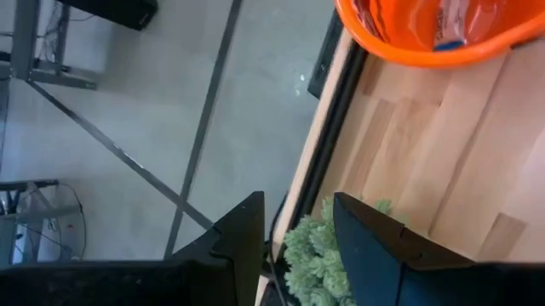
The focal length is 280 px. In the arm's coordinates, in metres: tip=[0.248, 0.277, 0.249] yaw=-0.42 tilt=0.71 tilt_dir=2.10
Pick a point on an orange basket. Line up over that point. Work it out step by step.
Orange basket: pixel (504, 21)
Where the gripper would land: (411, 179)
Offset right in the image ≈ 0.087 m
Offset up in the image ≈ 0.151 m
Image right, in the arm's axes = (cos(yaw), sin(yaw)) = (cos(-0.42), sin(-0.42)) = (0.913, -0.408)
Image up, in the arm's axes = (-sin(yaw), cos(yaw)) = (0.408, 0.913)
Move = offset right × image right + offset up × image up = 0.087 × (0.913, -0.408) + 0.151 × (0.408, 0.913) = (0.141, 0.102) m
New position = tip + move = (0.248, 0.277) + (0.141, 0.102) = (0.389, 0.379) m
Distance to move = √(0.141² + 0.102²) = 0.174 m
Lined up already (within 0.02 m)? 0.174 ≥ 0.02, so no
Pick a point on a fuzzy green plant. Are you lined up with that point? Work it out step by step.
Fuzzy green plant: pixel (317, 280)
Where the gripper would land: (411, 179)
Offset right in the image ≈ -0.056 m
Offset up in the image ≈ -0.084 m
Image right, in the arm's axes = (cos(yaw), sin(yaw)) = (cos(-0.42), sin(-0.42)) = (0.913, -0.408)
Image up, in the arm's axes = (-sin(yaw), cos(yaw)) = (0.408, 0.913)
Move = offset right × image right + offset up × image up = -0.056 × (0.913, -0.408) + (-0.084) × (0.408, 0.913) = (-0.085, -0.054) m
New position = tip + move = (0.248, 0.277) + (-0.085, -0.054) = (0.163, 0.223) m
Distance to move = √((-0.085)² + (-0.054)²) = 0.101 m
Lined up (within 0.02 m)? 0.101 ≥ 0.02, so no
